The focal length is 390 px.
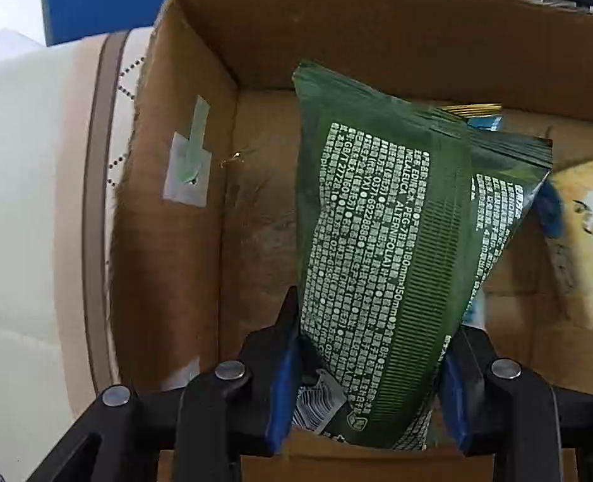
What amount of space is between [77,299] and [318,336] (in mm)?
249

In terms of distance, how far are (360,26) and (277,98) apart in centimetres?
9.2

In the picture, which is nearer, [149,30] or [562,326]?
[562,326]

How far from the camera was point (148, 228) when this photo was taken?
0.512 ft

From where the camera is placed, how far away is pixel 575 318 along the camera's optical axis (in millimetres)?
179

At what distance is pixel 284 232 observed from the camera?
23.3cm

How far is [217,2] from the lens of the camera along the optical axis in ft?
0.437

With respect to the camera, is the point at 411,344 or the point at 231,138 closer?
the point at 411,344

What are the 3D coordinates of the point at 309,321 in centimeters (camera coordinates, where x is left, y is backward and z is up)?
(-0.3, -9.9, -2.1)

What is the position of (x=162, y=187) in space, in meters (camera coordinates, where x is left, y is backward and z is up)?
(0.060, -0.163, 0.022)

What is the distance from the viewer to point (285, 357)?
8.6 cm

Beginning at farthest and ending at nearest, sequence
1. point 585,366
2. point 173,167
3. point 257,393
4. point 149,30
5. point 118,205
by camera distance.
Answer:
point 149,30, point 585,366, point 173,167, point 118,205, point 257,393

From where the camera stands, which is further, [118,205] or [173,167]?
[173,167]

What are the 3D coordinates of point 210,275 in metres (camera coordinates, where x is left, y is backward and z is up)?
(0.051, -0.224, -0.021)

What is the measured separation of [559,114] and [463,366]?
212 mm

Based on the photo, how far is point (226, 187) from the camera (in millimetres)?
233

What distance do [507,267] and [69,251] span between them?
31.7 cm

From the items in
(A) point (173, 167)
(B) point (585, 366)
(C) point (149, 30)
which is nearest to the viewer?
(A) point (173, 167)

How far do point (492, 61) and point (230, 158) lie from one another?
16.0 cm

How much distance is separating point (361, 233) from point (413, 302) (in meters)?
0.020

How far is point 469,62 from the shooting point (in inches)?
6.34

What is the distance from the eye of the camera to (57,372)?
0.905ft

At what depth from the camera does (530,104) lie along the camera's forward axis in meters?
0.195
